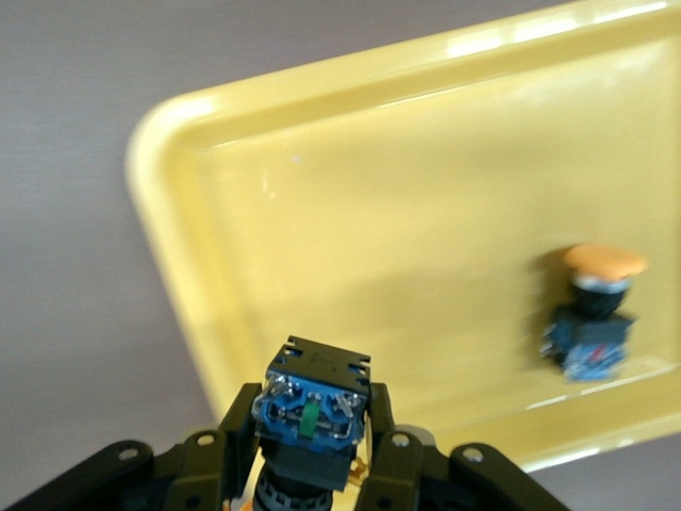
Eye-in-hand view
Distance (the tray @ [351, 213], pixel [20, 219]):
0.181 m.
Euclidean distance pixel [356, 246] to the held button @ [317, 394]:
0.126 m.
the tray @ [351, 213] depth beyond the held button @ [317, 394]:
0.109 m.
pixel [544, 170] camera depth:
0.244 m.
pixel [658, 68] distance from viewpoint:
0.234 m.
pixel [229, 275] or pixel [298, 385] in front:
Pixel [298, 385].
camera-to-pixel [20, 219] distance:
0.221 m.
